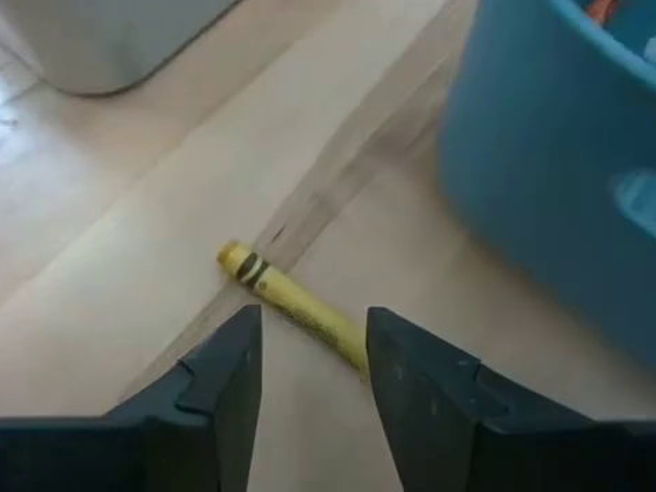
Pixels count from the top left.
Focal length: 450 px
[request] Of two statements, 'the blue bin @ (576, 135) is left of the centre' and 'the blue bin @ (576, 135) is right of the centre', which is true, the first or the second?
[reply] the second
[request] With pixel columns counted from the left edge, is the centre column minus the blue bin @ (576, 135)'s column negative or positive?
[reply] negative
